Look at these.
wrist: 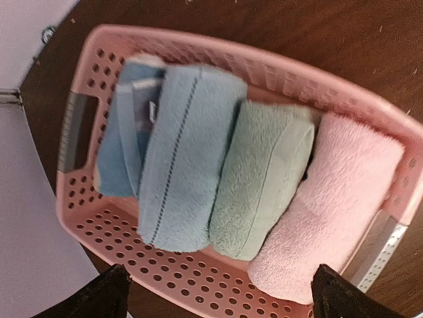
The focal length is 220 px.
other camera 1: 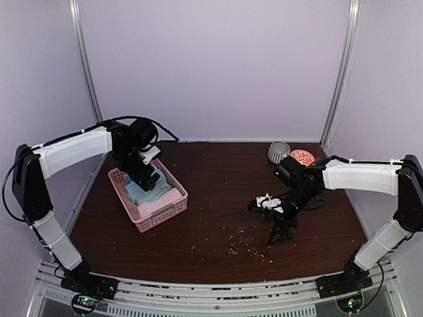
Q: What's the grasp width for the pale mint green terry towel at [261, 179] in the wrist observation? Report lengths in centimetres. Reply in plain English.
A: From the image, the width of the pale mint green terry towel at [261, 179] in the wrist observation is estimated at 5.9 cm.
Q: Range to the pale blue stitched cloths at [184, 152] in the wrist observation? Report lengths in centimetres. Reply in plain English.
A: The pale blue stitched cloths at [184, 152] in the wrist observation lies at roughly 16.1 cm from the camera.
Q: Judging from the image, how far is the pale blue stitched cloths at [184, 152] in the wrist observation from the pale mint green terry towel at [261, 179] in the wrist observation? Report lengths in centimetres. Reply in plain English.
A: The segment joining the pale blue stitched cloths at [184, 152] in the wrist observation and the pale mint green terry towel at [261, 179] in the wrist observation has a length of 5.8 cm.
